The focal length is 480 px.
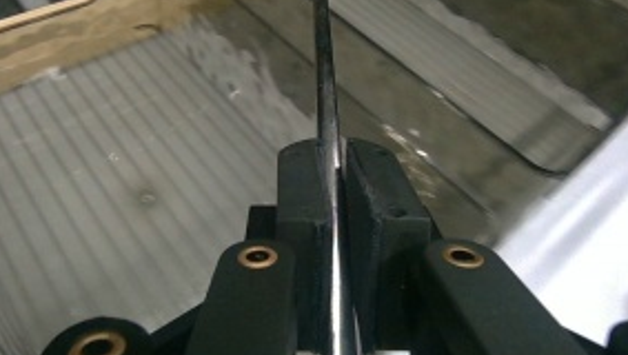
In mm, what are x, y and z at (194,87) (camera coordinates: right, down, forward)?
(-75, -56, 293)

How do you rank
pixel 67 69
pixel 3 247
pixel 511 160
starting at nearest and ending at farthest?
pixel 511 160 < pixel 3 247 < pixel 67 69

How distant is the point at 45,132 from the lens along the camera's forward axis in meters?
0.259

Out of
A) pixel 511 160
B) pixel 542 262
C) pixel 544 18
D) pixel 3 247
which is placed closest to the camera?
pixel 511 160

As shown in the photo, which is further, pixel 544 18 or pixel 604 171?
pixel 544 18

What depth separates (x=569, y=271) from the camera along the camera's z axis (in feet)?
0.852

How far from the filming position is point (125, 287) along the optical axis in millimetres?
217

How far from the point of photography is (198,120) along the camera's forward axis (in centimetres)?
27.8

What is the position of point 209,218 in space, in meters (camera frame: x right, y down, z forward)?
(-0.053, 0.021, 0.243)

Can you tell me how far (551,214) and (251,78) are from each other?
7.26 inches

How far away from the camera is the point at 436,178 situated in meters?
0.188

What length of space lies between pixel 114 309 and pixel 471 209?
15.6 centimetres

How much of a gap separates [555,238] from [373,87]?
0.132m

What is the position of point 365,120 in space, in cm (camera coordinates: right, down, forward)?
(2.1, -2.4, 20.1)

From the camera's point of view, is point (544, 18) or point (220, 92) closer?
point (220, 92)

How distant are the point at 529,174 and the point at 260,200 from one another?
0.128 m

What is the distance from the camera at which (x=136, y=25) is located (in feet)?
1.015

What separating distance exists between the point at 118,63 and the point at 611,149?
0.320 metres

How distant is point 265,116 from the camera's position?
10.47 inches

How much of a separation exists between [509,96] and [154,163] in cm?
23.8

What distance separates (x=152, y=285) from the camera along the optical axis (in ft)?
0.722

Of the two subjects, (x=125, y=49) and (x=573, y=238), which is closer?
(x=573, y=238)

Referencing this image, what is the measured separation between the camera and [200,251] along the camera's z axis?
0.764 feet
